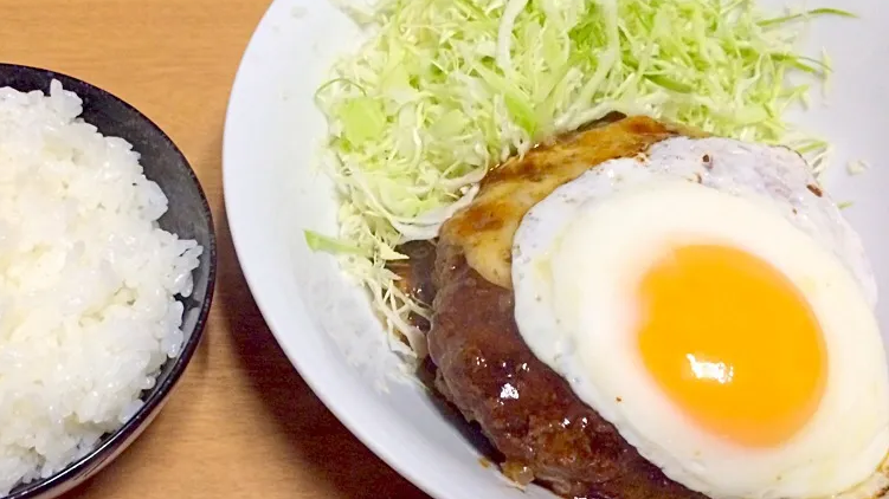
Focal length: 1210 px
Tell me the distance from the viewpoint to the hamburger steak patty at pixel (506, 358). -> 28.9 cm
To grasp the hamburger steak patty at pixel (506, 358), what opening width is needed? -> 8.2 cm
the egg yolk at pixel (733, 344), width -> 5.2 cm
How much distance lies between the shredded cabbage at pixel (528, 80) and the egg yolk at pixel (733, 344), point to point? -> 10.4 cm
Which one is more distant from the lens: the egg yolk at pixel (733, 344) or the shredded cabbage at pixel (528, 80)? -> the shredded cabbage
